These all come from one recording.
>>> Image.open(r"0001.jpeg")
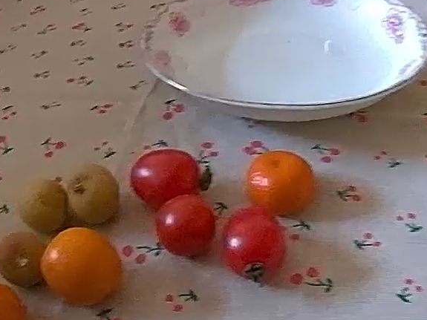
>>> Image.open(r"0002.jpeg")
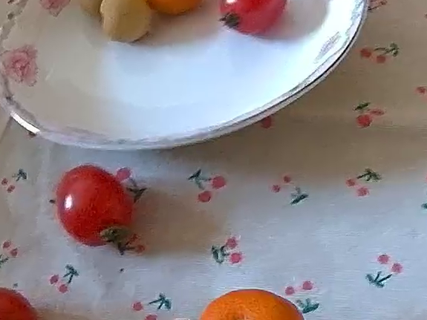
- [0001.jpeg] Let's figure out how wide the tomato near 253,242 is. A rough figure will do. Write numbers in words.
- twenty-eight millimetres
